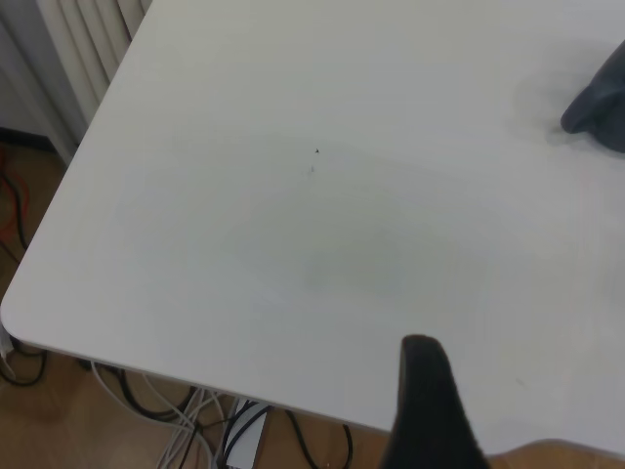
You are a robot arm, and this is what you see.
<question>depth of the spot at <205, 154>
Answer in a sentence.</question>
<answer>Looking through the camera, the spot at <205, 154> is about 0.574 metres away.</answer>
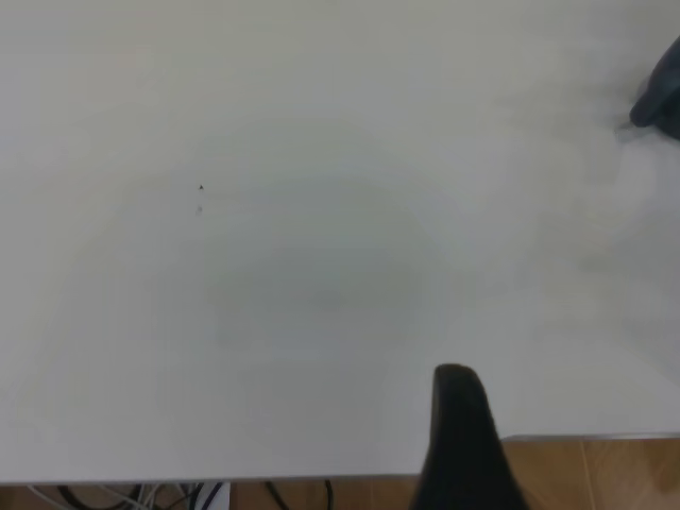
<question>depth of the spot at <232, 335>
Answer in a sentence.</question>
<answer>Looking through the camera, the spot at <232, 335> is about 0.502 metres away.</answer>
